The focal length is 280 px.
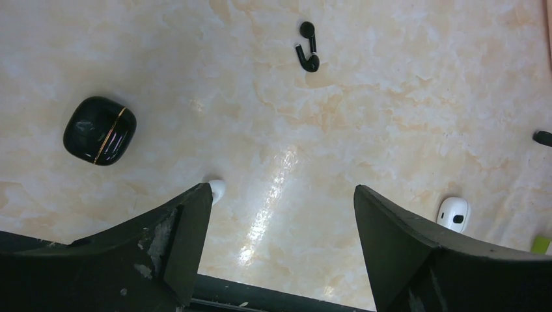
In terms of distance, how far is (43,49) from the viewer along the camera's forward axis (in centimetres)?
21.6

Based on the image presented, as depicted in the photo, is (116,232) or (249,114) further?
(249,114)

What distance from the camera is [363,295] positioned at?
38.1 cm

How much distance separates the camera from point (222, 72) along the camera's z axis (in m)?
0.265

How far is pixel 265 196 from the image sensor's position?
30.4 cm

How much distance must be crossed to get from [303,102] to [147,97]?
15.0cm

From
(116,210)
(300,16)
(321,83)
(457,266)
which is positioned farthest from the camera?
(321,83)

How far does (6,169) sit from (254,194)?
0.686 feet

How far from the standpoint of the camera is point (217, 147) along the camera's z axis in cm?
27.7

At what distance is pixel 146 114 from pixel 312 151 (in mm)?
170

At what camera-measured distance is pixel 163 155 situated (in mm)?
261

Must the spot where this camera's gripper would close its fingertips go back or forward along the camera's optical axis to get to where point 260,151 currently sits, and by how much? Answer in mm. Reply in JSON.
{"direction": "forward", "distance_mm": 143}

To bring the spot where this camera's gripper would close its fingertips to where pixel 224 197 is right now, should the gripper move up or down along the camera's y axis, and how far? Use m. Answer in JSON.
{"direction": "down", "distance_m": 0.023}

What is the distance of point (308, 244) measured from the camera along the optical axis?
0.335m

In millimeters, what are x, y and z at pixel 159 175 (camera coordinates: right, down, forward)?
(-114, 19, 263)

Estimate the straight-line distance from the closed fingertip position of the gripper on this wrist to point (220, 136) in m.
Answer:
0.145

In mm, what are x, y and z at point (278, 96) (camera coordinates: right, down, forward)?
(-2, -61, 288)

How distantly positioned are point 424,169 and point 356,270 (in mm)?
163

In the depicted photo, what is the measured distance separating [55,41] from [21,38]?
0.068 feet

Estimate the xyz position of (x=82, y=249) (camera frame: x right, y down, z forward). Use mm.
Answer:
(-46, 22, 64)

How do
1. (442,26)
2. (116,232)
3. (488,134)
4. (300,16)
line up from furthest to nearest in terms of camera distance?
(488,134) > (442,26) > (300,16) > (116,232)

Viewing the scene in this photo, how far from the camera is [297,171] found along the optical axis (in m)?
0.311

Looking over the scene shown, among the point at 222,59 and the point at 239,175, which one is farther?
the point at 239,175

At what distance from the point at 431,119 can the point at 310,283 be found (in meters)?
0.260

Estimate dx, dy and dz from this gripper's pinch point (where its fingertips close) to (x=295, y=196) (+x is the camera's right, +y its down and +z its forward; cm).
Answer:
(1.7, 2.6, 16.8)

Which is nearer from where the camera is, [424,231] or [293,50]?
[424,231]

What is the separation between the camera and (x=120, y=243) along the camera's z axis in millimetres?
71
